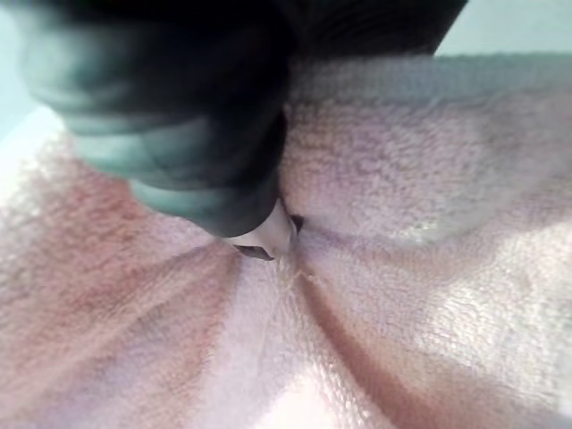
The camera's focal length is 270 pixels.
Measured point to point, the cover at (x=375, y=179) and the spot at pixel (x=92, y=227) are 7.7cm apart.
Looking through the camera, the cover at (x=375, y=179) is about 8.3cm away.
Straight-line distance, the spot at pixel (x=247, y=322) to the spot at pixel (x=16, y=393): 6.7cm.
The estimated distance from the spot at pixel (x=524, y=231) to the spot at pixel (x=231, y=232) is 9.8cm.
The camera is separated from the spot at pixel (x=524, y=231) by 9.2cm.
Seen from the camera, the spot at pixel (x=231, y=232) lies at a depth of 6.9cm.
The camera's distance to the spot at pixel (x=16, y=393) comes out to 7.3cm.
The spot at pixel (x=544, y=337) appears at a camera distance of 8.2cm.
